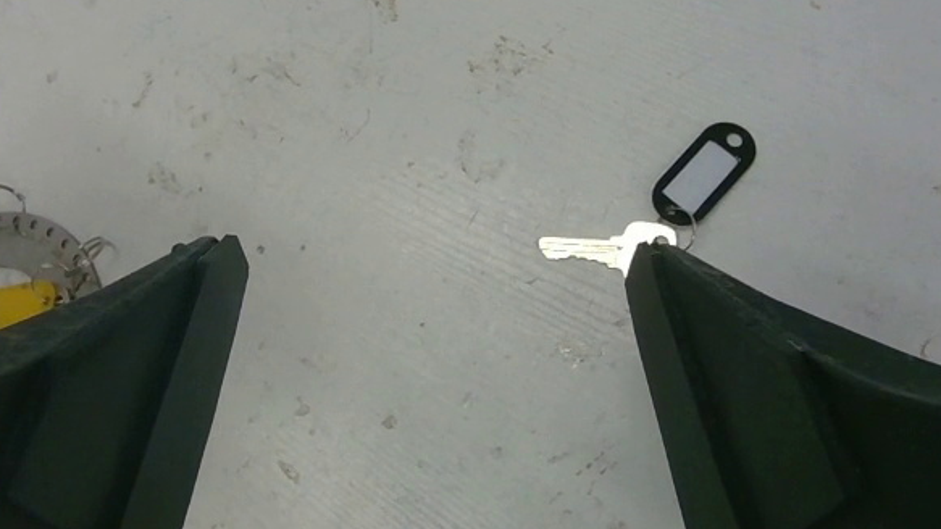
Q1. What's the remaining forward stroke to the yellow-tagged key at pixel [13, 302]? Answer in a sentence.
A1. The forward offset of the yellow-tagged key at pixel [13, 302] from the gripper's fingertips along the tool axis is 8.0 centimeters.

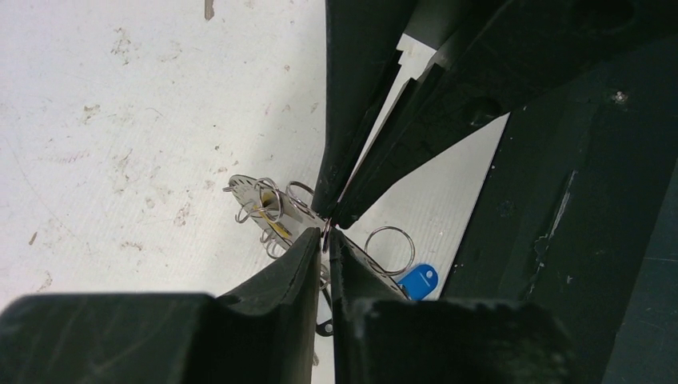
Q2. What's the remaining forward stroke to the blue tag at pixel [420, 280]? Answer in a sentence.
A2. The forward offset of the blue tag at pixel [420, 280] from the gripper's fingertips along the tool axis is 4.3 centimeters.

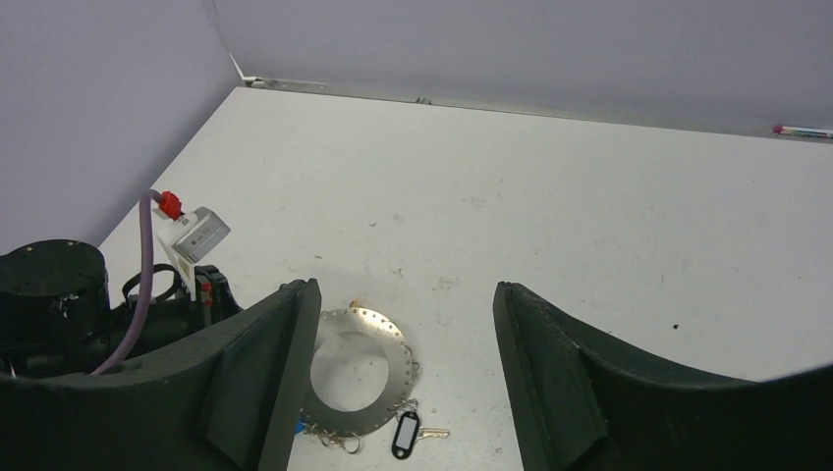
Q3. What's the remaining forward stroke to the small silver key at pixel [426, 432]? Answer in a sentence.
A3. The forward offset of the small silver key at pixel [426, 432] from the gripper's fingertips along the tool axis is 5.0 centimeters.

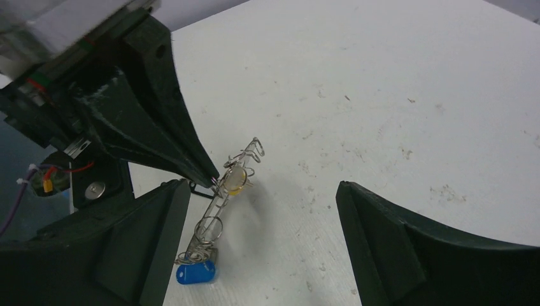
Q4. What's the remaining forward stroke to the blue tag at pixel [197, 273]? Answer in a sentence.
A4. The forward offset of the blue tag at pixel [197, 273] from the gripper's fingertips along the tool axis is 0.9 centimeters.

